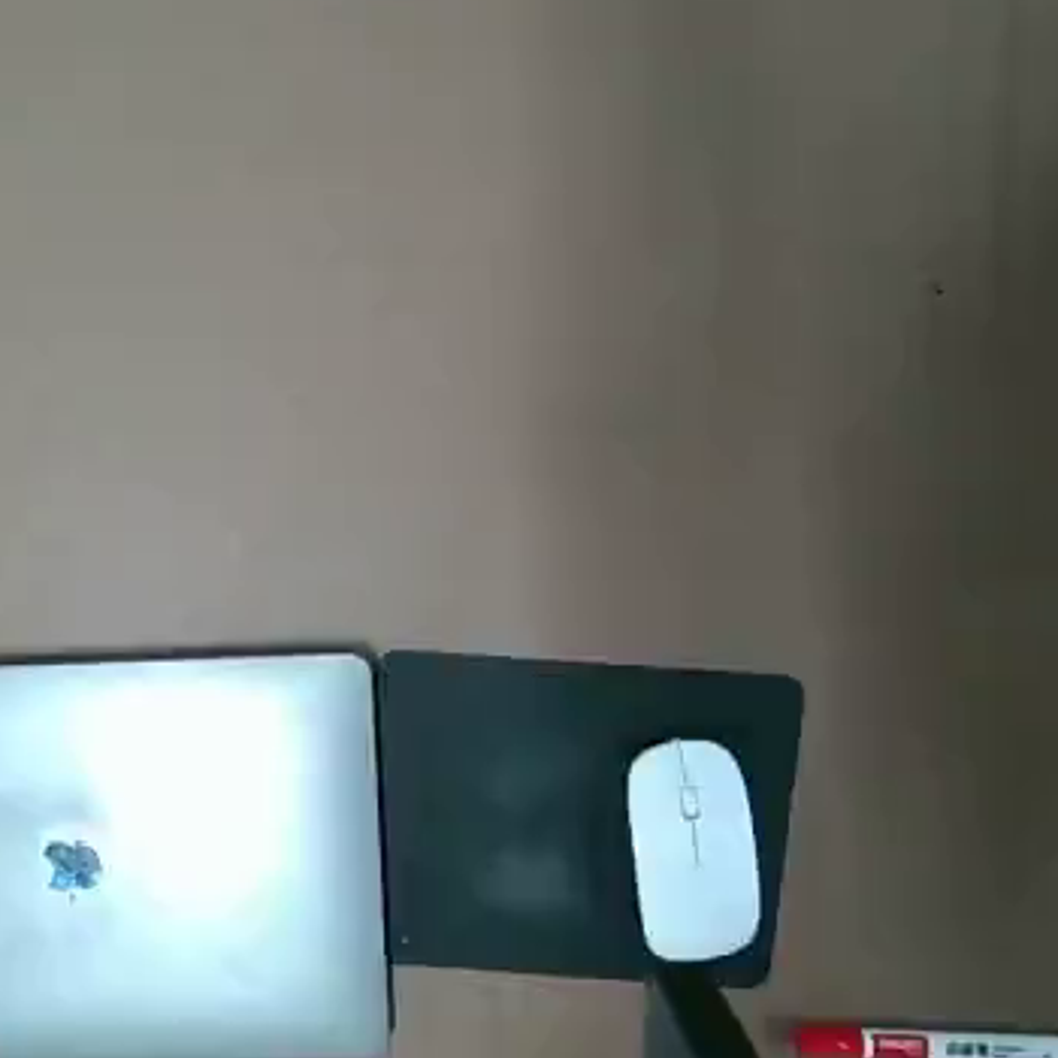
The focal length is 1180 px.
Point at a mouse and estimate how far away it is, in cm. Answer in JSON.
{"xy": [699, 875], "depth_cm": 56.1}
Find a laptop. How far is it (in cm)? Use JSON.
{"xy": [134, 844], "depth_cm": 58.5}
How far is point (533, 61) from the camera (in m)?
0.529
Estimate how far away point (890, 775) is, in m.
0.576
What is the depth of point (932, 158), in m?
0.529
